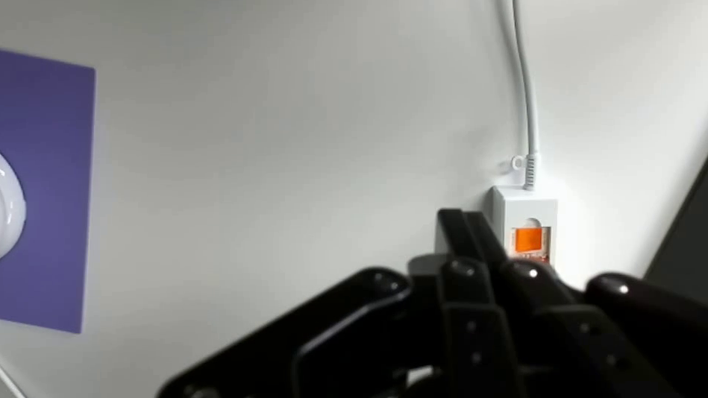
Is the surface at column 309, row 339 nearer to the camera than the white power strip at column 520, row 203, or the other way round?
the surface at column 309, row 339
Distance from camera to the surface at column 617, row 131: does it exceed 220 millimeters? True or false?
true
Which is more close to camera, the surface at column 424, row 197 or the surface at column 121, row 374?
the surface at column 424, row 197
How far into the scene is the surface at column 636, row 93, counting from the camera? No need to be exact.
459 millimeters
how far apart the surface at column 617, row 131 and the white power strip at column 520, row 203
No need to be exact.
111 millimeters
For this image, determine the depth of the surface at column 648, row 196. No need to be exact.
485 millimeters
